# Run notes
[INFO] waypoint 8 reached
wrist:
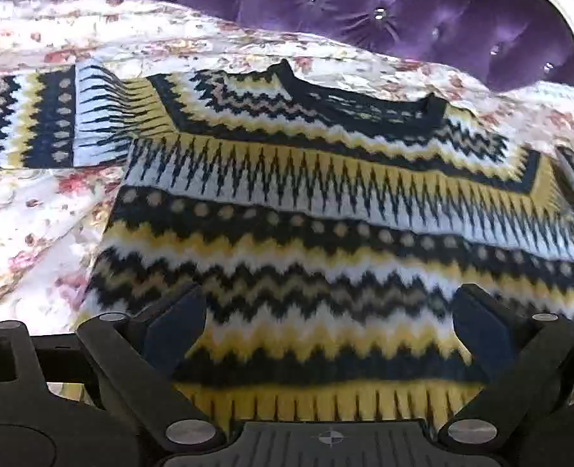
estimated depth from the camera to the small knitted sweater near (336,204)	13.9 inches
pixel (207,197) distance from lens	12.8 inches
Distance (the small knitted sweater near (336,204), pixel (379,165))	3.0 inches
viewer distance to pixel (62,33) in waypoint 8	18.1 inches
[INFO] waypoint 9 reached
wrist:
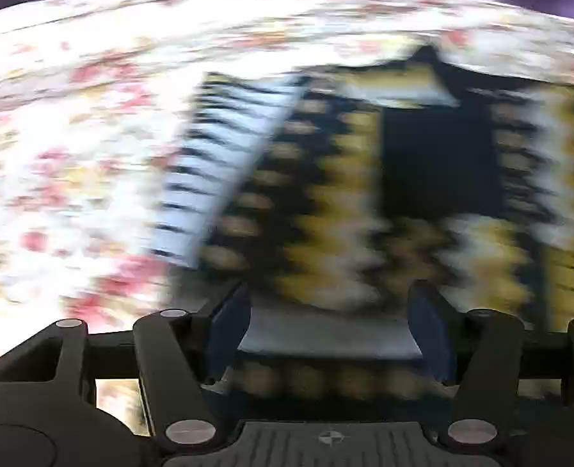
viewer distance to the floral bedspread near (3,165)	10.1 inches
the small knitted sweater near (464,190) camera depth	7.9 inches
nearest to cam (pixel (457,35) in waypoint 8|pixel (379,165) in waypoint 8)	pixel (379,165) in waypoint 8
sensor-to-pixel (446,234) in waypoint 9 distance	7.5 inches
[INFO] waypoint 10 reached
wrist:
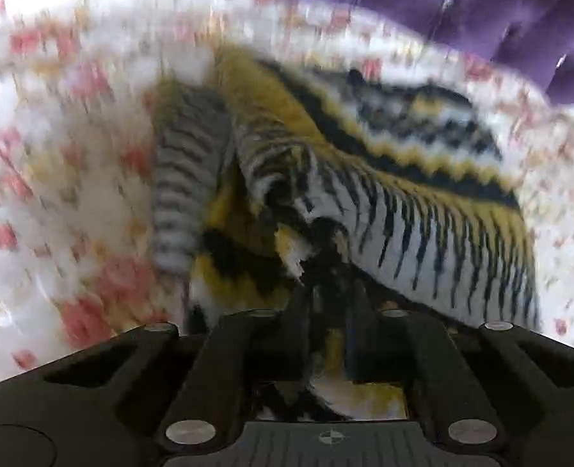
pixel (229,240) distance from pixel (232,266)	0.5 inches
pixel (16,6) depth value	11.2 inches
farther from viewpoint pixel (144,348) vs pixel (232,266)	pixel (232,266)
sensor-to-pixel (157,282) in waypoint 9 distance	8.0 inches
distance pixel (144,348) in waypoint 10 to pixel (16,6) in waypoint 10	12.7 inches
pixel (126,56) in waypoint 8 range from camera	18.0 inches
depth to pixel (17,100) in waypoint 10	9.4 inches
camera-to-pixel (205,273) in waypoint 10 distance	7.6 inches
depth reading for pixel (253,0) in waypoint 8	23.7 inches
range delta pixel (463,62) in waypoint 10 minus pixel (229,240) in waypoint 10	10.8 inches
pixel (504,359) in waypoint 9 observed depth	3.1 inches
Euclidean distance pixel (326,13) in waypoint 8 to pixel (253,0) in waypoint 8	4.1 inches
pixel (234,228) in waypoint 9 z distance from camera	7.6 inches
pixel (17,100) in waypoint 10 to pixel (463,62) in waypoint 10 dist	17.4 inches
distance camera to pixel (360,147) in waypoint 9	8.7 inches
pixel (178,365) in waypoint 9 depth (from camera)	3.3 inches
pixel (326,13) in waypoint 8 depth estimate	23.6 inches
